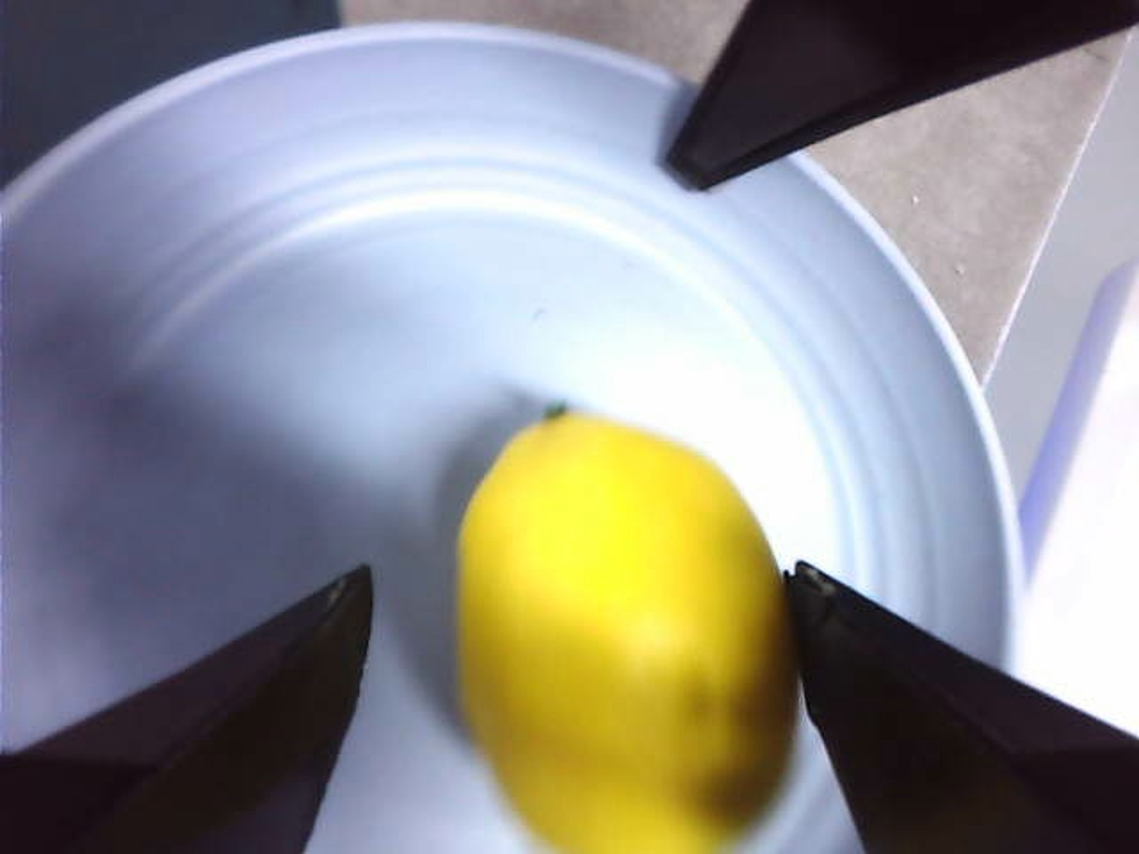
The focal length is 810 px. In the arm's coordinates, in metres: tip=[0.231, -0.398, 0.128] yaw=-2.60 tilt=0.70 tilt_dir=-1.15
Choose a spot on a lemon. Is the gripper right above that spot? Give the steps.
Lemon: pixel (627, 662)
Going straight down, the gripper lands at: (582, 591)
Gap right in the picture ≈ 0.004 m
Gap up in the picture ≈ -0.012 m
Picture right, in the arm's axes = (cos(yaw), sin(yaw)) = (cos(-2.60), sin(-2.60)) = (-0.857, -0.516)
Picture up, in the arm's axes = (-sin(yaw), cos(yaw)) = (0.516, -0.857)
Move = gap right × picture right + gap up × picture up = 0.004 × (-0.857, -0.516) + (-0.012) × (0.516, -0.857) = (-0.010, 0.008) m
Goal = tip + move = (0.231, -0.398) + (-0.010, 0.008) = (0.221, -0.390) m
Distance to move = √((-0.010)² + 0.008²) = 0.013 m
Lined up (within 0.02 m)? 0.013 < 0.02, so yes
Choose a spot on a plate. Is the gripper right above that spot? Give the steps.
Plate: pixel (323, 265)
Going straight down, the gripper lands at: (582, 591)
Gap right in the picture ≈ -0.058 m
Gap up in the picture ≈ 0.082 m
Picture right, in the arm's axes = (cos(yaw), sin(yaw)) = (cos(-2.60), sin(-2.60)) = (-0.857, -0.516)
Picture up, in the arm's axes = (-sin(yaw), cos(yaw)) = (0.516, -0.857)
Move = gap right × picture right + gap up × picture up = -0.058 × (-0.857, -0.516) + 0.082 × (0.516, -0.857) = (0.092, -0.040) m
Goal = tip + move = (0.231, -0.398) + (0.092, -0.040) = (0.323, -0.438) m
Distance to move = √(0.092² + (-0.040)²) = 0.100 m
Lined up (within 0.02 m)? 0.100 ≥ 0.02, so no
